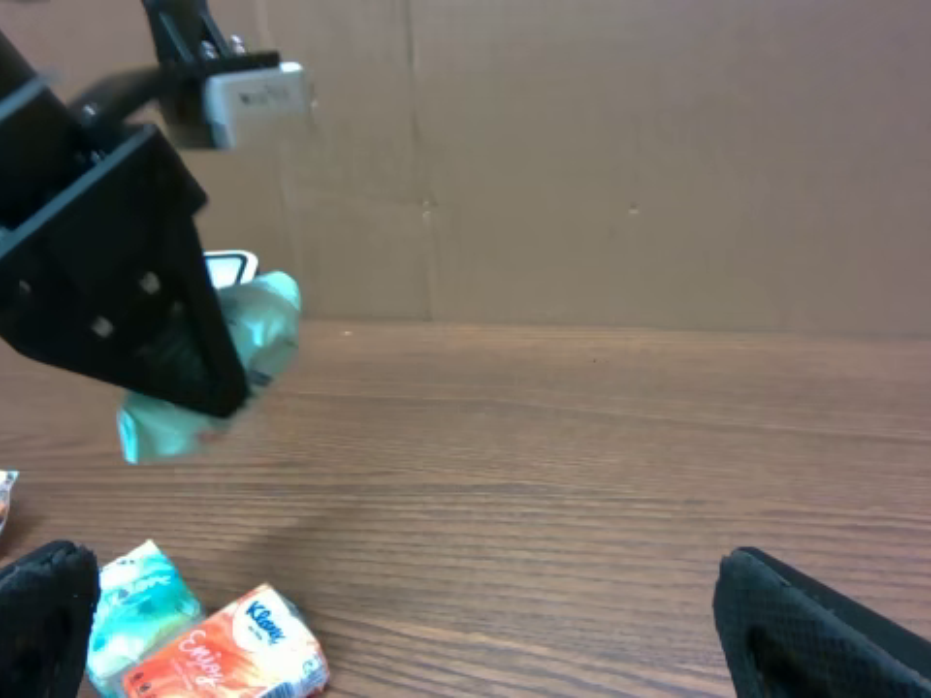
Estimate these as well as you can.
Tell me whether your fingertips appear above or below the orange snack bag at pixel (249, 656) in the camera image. Above
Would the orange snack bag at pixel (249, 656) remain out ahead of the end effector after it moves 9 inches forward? No
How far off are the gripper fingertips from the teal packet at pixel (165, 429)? 5.9 inches
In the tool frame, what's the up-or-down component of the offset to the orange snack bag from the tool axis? 6.4 inches down
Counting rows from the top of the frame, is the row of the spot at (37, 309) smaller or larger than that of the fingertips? Smaller
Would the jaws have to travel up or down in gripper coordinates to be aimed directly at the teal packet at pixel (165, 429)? Down
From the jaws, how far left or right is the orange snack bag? 2.9 inches left
